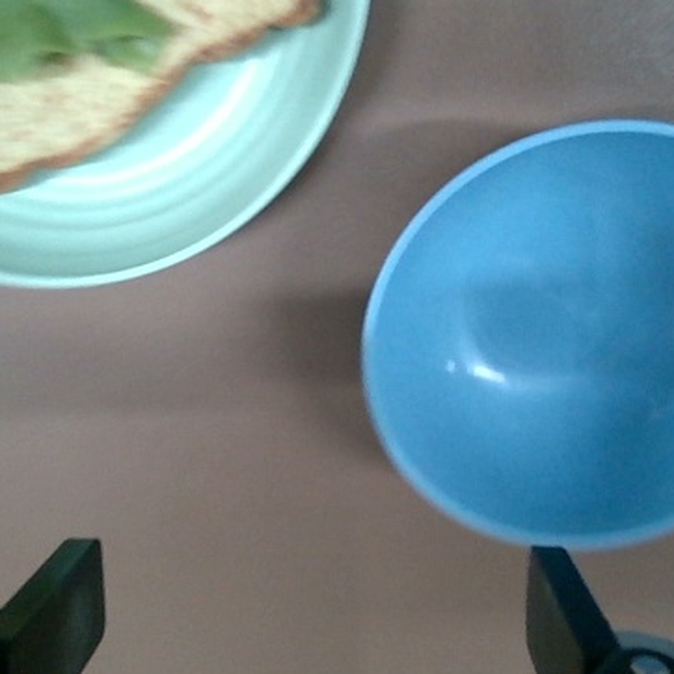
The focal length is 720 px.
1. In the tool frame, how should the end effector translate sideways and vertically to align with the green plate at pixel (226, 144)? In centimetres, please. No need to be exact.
Left by 3 cm and up by 11 cm.
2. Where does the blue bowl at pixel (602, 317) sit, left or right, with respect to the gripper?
Right.
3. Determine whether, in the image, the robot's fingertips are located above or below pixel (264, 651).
Above.
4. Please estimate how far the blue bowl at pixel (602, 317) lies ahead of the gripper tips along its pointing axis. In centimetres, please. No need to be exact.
10 cm.
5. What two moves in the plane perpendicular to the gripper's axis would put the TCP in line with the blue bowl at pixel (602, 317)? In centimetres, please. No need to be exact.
Right by 10 cm and up by 5 cm.
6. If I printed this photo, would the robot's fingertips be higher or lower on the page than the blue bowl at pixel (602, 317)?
Lower.
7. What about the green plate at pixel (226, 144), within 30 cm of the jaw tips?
Yes.
